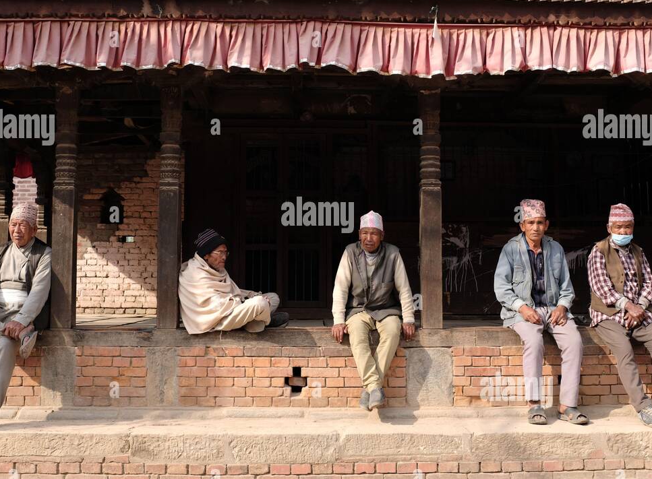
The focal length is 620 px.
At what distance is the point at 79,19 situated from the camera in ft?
19.0

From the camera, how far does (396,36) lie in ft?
19.4

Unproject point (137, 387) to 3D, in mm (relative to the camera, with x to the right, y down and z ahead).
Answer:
(-1820, 1429, 5936)

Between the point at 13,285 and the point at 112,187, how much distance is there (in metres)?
5.35

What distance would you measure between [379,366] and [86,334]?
2.86m

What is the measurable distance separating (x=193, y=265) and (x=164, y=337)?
0.75 m

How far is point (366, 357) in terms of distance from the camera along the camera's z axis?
18.2ft

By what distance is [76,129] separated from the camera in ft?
20.6

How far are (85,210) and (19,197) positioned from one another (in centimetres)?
223

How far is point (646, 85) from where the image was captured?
650cm

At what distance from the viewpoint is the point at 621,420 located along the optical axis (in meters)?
5.68

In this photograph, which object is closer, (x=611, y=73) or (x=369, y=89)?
(x=611, y=73)

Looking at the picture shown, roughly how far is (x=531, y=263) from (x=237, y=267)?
15.1 feet

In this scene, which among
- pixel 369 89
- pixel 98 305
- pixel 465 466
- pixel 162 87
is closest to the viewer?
pixel 465 466

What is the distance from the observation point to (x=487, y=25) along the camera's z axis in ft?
19.5

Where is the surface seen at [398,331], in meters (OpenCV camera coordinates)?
(0.67, 0.85, 5.73)

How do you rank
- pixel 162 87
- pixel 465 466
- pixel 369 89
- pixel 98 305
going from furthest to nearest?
pixel 98 305
pixel 369 89
pixel 162 87
pixel 465 466

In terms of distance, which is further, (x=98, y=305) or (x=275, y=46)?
(x=98, y=305)

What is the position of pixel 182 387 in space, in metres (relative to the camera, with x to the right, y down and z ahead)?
(-1.39, 1.43, 5.93)

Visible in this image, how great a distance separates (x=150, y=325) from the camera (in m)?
7.41

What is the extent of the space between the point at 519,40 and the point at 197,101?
4275 millimetres

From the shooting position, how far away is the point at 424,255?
6263mm

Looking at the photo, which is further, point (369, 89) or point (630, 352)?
point (369, 89)
